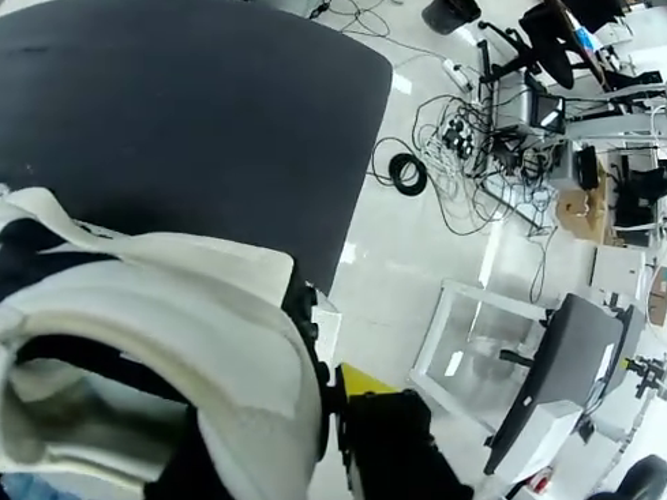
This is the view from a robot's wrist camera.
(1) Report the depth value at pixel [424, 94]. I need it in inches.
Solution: Pixel [424, 94] sits about 49.9 inches away.
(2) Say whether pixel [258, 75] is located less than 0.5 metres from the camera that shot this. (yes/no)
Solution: Yes.
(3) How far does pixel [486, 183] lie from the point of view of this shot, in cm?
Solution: Maybe 133.2 centimetres.
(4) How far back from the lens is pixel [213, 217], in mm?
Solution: 339 millimetres from the camera.
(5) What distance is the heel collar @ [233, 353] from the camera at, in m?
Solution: I'd say 0.074 metres.
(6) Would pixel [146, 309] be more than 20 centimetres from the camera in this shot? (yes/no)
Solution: No.
